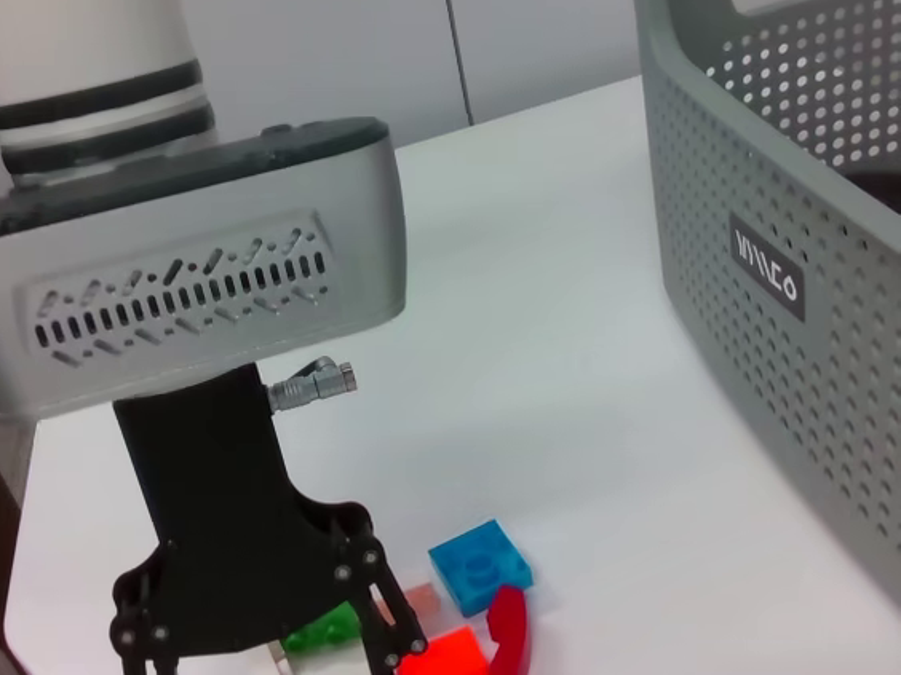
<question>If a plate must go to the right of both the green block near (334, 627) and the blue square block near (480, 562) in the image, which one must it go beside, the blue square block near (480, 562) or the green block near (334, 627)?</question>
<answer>The blue square block</answer>
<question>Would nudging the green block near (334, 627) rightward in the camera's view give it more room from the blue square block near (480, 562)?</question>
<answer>No</answer>
